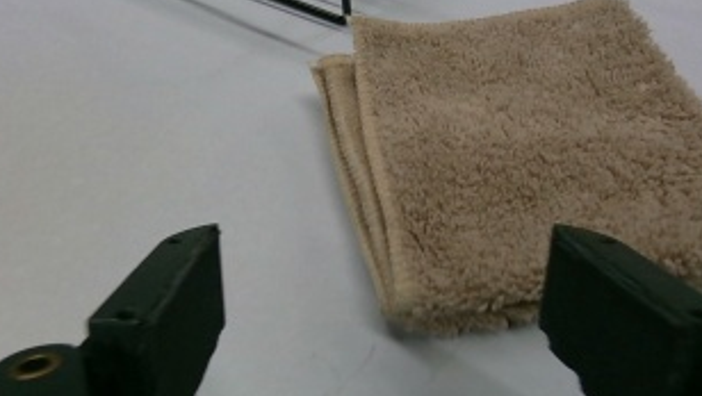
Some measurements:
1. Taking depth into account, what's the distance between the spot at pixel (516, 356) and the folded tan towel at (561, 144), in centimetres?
Approx. 7.5 centimetres.
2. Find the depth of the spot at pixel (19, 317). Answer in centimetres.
Approx. 15.8 centimetres.
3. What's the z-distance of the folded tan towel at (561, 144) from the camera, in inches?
Approx. 6.8 inches.
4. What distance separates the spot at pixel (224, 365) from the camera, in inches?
Approx. 5.7 inches.
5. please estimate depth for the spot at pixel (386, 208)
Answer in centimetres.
Approx. 15.6 centimetres.
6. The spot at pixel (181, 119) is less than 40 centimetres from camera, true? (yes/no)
Yes.
